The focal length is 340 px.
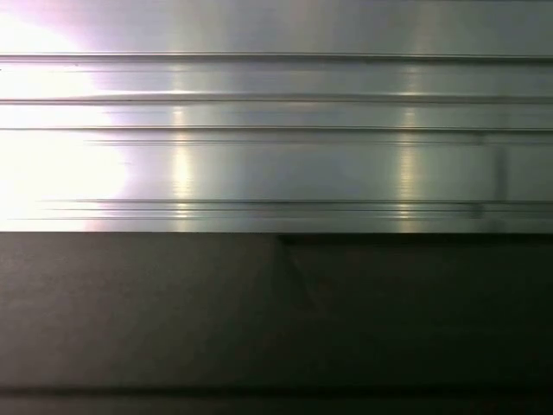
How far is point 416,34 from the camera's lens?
188 millimetres

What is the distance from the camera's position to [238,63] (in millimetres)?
189

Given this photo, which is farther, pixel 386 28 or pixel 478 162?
pixel 478 162

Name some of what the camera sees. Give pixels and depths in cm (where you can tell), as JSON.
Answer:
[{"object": "dark wall", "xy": [277, 319]}, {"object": "ribbed aluminium table", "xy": [277, 130], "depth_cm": 19.7}]

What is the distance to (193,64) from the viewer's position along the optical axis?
0.619 ft

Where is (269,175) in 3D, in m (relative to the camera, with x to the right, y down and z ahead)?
(-0.004, -0.023, 0.210)

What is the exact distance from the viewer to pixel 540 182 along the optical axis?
0.700 ft

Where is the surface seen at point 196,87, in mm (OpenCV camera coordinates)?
(-43, -69, 189)

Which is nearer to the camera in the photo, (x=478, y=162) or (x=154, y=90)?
(x=154, y=90)

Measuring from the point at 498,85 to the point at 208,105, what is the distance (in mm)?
164

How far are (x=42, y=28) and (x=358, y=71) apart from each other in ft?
0.579

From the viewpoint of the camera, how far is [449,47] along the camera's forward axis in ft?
0.619

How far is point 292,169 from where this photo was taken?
0.686ft

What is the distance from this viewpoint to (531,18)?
0.616ft

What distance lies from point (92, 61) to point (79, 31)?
1.8 cm

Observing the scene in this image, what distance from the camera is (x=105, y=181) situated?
20.9cm

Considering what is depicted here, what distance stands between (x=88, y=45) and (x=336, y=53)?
13.7cm
